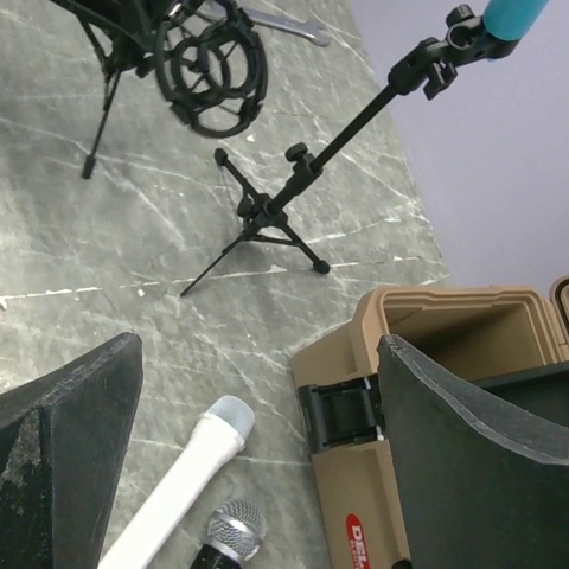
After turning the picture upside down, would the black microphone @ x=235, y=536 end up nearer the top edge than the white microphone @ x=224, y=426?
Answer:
yes
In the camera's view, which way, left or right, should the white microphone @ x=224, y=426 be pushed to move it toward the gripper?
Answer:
right
